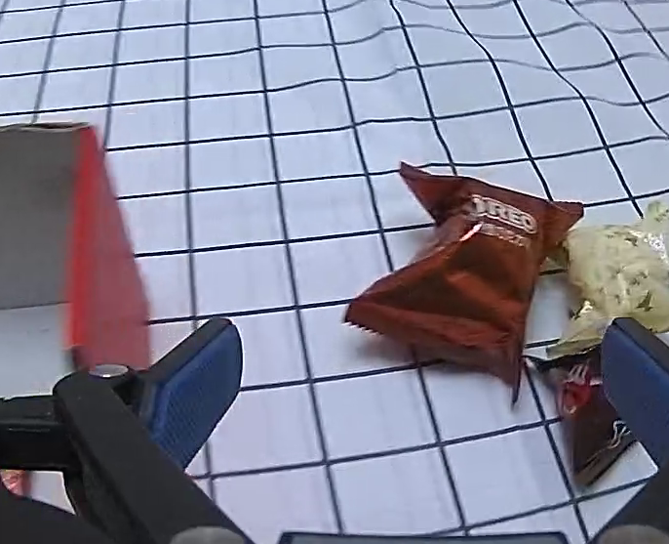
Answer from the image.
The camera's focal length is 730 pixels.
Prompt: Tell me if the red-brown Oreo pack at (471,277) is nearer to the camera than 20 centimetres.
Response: nope

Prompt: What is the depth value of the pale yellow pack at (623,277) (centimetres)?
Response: 29.0 centimetres from the camera.

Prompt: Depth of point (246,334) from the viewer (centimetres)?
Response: Around 32.5 centimetres.

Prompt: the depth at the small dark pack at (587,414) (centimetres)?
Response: Estimated at 27.7 centimetres.

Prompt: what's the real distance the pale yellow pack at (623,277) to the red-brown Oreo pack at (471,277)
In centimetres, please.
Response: My estimate is 6.6 centimetres.

